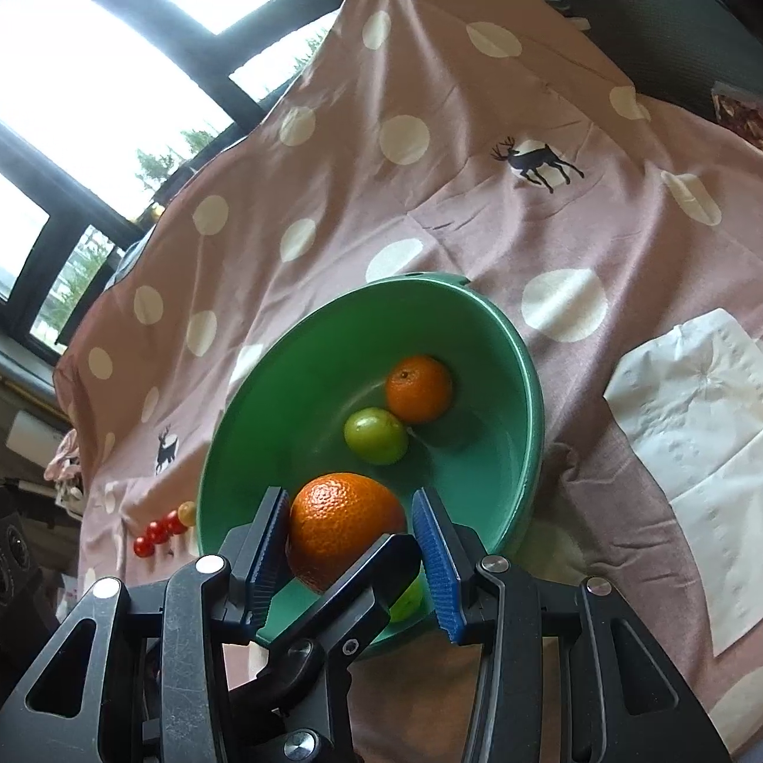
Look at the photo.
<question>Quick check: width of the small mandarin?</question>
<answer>42 mm wide.</answer>
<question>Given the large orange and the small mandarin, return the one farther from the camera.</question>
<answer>The small mandarin, I'd say.</answer>
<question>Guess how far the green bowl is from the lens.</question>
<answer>About 120 mm.</answer>
